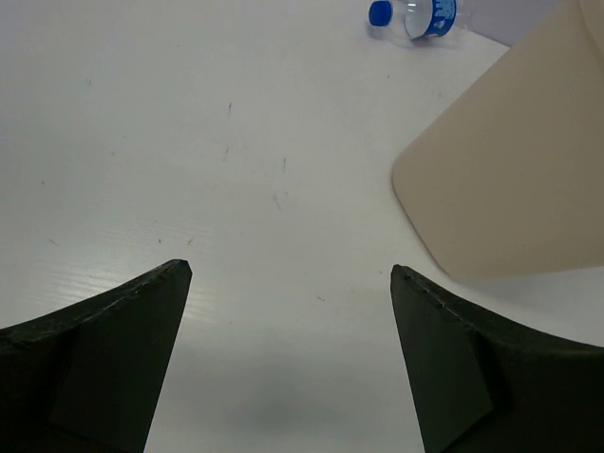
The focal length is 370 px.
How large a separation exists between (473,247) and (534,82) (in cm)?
16.8

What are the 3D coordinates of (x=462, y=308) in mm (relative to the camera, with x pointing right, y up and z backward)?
(41, -21, -95)

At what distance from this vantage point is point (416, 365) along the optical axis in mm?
116

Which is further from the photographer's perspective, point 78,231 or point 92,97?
point 92,97

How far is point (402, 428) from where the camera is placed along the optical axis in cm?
37.0

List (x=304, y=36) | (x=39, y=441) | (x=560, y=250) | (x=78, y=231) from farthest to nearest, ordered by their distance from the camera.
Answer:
(x=304, y=36) > (x=78, y=231) > (x=560, y=250) > (x=39, y=441)

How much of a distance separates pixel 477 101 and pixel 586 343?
376mm

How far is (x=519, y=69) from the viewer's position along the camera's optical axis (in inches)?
10.50

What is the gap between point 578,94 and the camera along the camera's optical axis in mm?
232

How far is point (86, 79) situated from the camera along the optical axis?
37.8 centimetres

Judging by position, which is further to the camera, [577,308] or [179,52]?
[577,308]

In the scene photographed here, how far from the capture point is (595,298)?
501 mm

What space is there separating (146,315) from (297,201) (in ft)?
1.000

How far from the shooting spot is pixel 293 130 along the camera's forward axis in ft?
1.424

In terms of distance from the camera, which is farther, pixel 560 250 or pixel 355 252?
pixel 355 252

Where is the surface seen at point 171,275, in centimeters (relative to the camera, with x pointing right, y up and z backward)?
(-4.6, -1.8, -13.2)

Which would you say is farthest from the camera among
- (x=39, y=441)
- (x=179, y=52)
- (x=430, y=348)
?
(x=179, y=52)

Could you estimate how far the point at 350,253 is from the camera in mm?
410

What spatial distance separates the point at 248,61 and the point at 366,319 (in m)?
0.326

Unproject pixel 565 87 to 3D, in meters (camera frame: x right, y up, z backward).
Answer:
(0.169, 0.089, -0.237)

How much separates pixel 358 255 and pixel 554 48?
248mm

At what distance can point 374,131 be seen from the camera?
0.469m

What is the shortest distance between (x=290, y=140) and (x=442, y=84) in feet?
0.852
